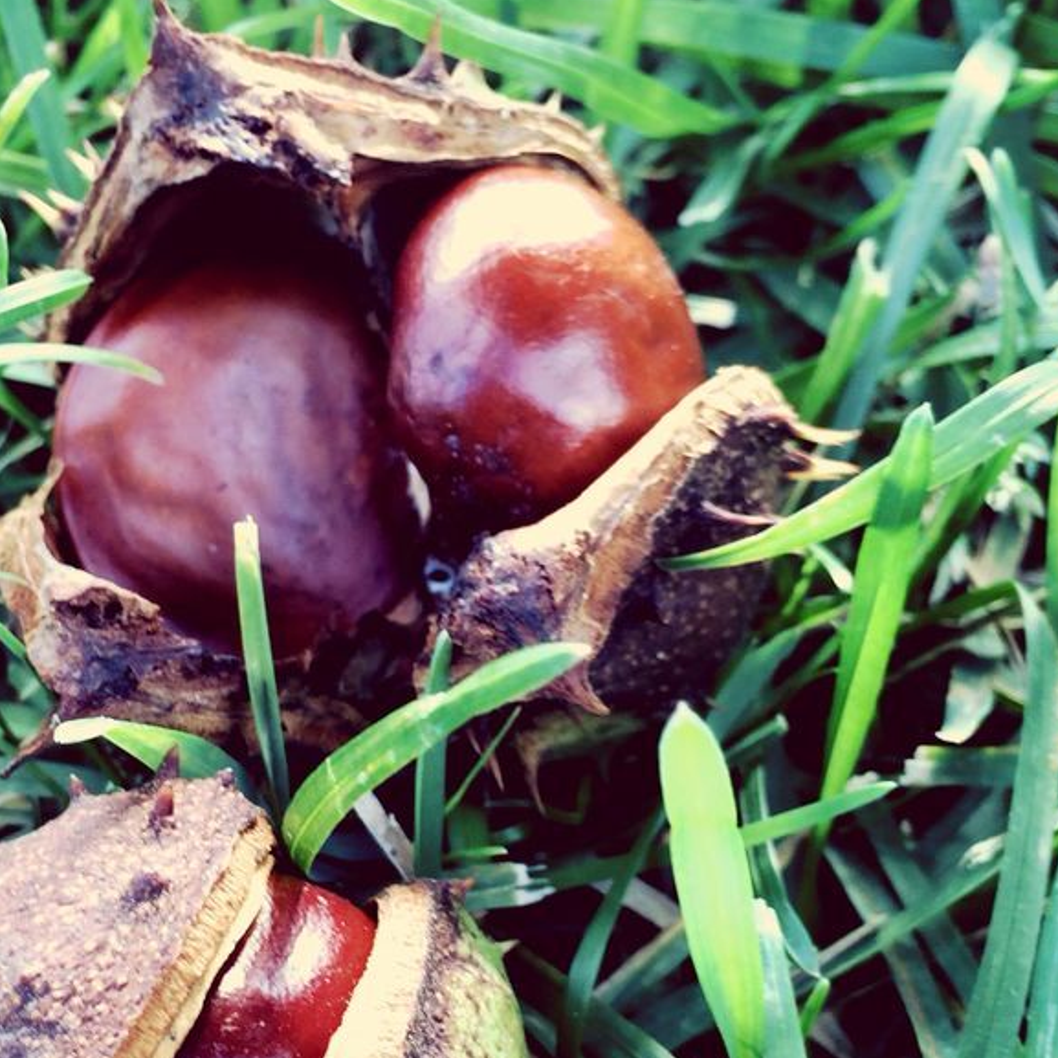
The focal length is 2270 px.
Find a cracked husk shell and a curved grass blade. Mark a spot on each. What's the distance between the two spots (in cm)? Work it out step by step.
Cracked husk shell: pixel (508, 574), depth ≈ 16.7 cm
Curved grass blade: pixel (989, 1020), depth ≈ 17.2 cm
Difference in the image plane ≈ 5.0 cm
Depth difference = 17.2 - 16.7 = 0.5 cm
Straight-line distance = √(difference in the image plane² + depth difference²) = √(5.0² + 0.5²) = 5.0 cm
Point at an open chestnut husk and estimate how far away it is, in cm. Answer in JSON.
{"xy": [374, 406], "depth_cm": 17.7}
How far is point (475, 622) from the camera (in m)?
0.17
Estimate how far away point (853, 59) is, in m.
0.21
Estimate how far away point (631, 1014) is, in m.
0.19
